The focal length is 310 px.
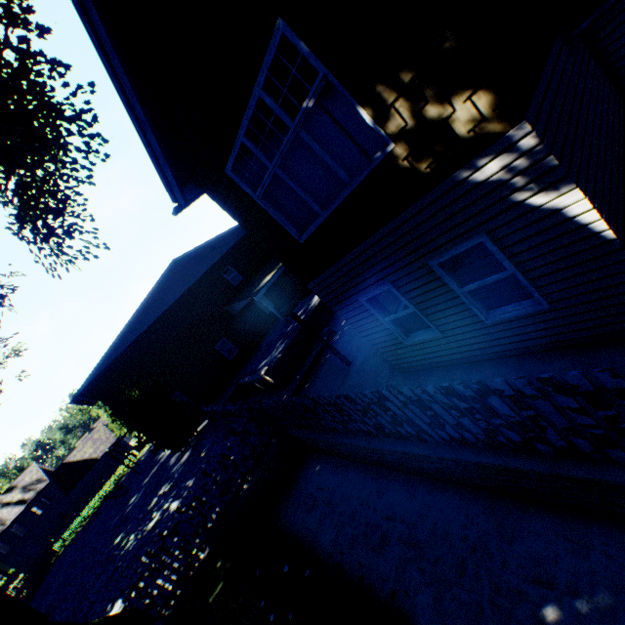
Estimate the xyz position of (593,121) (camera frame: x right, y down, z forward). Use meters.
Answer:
(4.16, -2.83, 4.62)

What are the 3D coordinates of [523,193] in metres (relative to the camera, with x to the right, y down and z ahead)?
(2.60, -1.46, 3.85)

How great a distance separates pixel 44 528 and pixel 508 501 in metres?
70.8

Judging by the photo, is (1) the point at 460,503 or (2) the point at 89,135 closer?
(1) the point at 460,503

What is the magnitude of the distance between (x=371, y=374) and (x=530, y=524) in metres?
5.89

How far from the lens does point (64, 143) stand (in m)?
12.6

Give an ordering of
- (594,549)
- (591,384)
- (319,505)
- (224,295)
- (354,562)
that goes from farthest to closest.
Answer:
(224,295), (319,505), (354,562), (594,549), (591,384)

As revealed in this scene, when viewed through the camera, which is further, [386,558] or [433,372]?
[433,372]

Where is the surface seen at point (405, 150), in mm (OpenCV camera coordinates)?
(1250, -2166, 4188)

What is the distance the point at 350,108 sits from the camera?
1014cm

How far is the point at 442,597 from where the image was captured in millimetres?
4082

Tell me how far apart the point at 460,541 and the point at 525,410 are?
2.73 metres

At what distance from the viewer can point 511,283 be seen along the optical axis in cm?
744

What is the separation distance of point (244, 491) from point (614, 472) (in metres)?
7.93

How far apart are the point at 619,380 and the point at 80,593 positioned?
2194cm

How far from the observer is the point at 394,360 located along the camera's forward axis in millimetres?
8156

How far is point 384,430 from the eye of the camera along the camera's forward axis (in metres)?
5.16

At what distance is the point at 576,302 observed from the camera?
4.50 metres

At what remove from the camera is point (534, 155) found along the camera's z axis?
3.52m

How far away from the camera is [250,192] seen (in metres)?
6.31

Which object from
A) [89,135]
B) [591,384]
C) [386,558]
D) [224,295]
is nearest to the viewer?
[591,384]

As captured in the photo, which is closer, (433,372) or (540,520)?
(540,520)

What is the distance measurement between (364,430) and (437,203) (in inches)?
156
